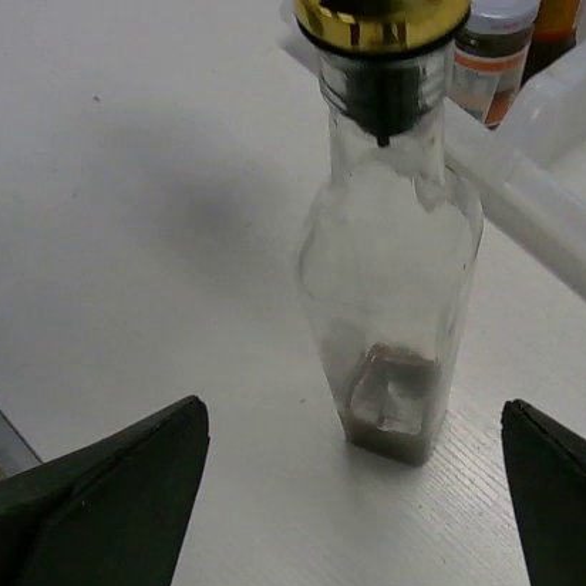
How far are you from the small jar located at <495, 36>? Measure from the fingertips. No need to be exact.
approximately 31cm
